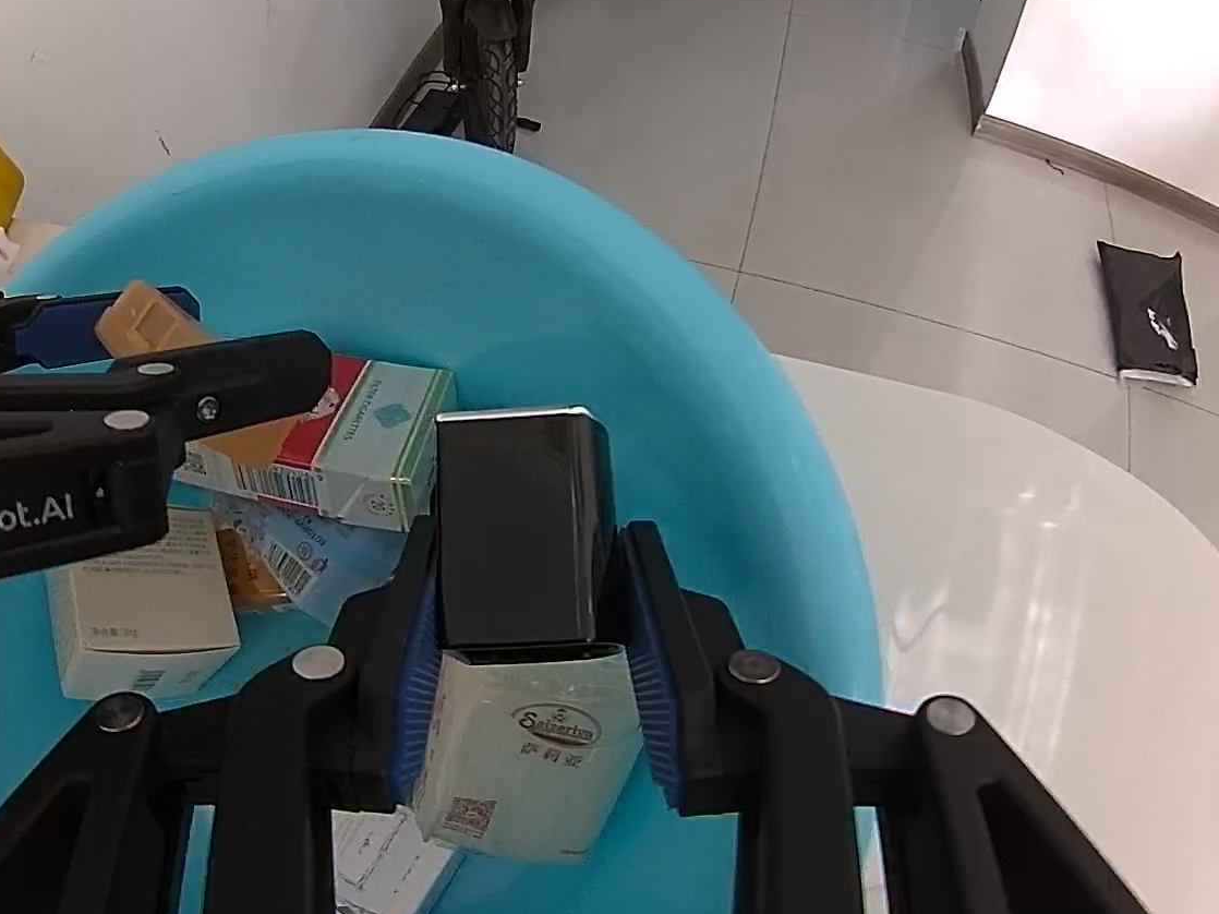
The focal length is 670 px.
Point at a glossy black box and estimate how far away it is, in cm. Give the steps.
Location: (526, 530)
Opposite edges: (438, 530), (615, 525)
Size in the image = √((615 − 438)² + (530 − 525)²) = 177 px
Physical size ≈ 2.9 cm
Depth = focal length × physical size / size in the image = 670 × 2.9 / 177 = 11.0 cm
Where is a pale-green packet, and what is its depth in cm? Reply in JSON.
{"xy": [520, 759], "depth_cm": 15.6}
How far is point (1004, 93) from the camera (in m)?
1.009
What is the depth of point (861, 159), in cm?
114.9
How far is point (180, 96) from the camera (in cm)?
86.0
